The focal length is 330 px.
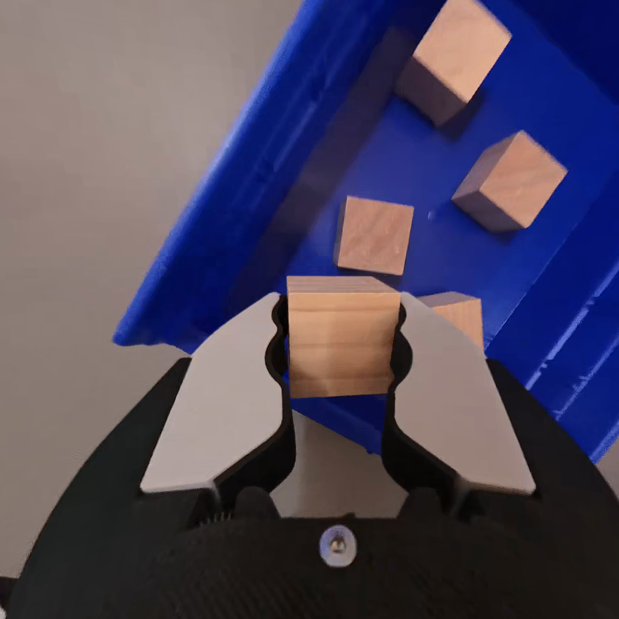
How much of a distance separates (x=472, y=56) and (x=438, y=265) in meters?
0.117

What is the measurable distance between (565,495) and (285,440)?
0.055 meters

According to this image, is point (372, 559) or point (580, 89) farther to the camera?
point (580, 89)

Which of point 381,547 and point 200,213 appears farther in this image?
point 200,213

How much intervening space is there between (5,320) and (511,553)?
0.956 feet

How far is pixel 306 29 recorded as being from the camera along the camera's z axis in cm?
11.5

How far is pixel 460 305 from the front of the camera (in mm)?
191

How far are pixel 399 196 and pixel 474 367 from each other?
16.3 cm

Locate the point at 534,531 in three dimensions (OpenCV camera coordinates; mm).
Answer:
(38, 37, 51)

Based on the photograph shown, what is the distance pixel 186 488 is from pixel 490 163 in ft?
0.718

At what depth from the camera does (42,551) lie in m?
0.056

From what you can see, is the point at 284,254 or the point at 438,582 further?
the point at 284,254

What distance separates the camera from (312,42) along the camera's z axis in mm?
124

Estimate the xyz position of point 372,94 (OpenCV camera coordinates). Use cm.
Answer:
(4.1, -13.6, 20.8)

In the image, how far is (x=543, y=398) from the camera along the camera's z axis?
0.591 feet

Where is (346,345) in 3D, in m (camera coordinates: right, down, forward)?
(0.013, 0.013, 0.115)

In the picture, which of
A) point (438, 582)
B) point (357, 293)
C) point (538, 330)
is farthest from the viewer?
point (538, 330)

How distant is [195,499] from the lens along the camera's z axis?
6.1 centimetres

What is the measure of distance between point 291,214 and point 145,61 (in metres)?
0.118

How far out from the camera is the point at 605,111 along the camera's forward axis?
0.689 ft

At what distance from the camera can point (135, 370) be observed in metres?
0.239

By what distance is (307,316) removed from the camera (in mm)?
111

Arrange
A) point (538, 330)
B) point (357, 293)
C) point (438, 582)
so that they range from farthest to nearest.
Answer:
1. point (538, 330)
2. point (357, 293)
3. point (438, 582)
